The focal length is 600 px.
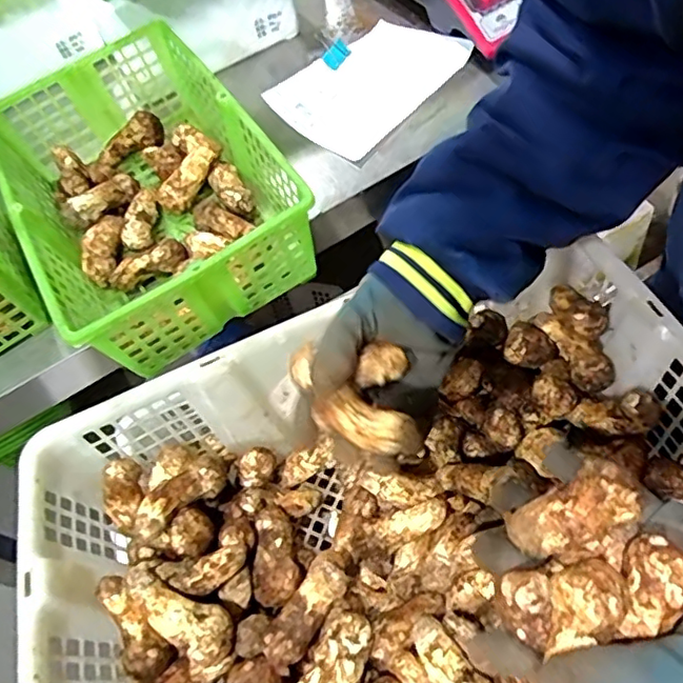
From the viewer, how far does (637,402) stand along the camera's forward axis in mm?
435

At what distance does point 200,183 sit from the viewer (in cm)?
59.3

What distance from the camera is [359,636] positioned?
407 millimetres

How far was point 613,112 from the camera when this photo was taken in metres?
0.329

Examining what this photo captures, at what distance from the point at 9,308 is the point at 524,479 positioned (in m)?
0.456

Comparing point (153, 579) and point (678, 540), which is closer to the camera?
point (678, 540)

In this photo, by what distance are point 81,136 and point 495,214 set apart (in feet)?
1.639

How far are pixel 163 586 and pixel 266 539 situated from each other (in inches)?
3.73

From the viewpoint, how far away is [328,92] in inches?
26.37

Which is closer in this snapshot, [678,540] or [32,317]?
[678,540]

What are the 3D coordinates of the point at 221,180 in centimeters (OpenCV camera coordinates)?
(-11.6, -15.7, 57.8)

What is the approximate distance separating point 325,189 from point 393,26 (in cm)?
27.0

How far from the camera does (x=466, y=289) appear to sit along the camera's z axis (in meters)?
0.398

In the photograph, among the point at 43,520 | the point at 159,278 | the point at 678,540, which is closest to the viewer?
the point at 678,540

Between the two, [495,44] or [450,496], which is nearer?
[450,496]

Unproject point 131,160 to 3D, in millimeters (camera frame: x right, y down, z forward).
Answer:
(-234, -202, 663)

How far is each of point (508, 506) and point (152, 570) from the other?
26.2cm

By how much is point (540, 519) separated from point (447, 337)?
0.143 meters

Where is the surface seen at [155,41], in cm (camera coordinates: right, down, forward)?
(-19.5, -31.6, 62.0)

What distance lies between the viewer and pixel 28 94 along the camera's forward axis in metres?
0.618

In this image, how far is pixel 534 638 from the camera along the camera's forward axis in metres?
0.300

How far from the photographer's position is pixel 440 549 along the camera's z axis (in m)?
0.490

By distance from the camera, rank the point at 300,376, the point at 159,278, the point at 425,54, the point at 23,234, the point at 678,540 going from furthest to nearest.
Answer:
1. the point at 425,54
2. the point at 159,278
3. the point at 23,234
4. the point at 300,376
5. the point at 678,540
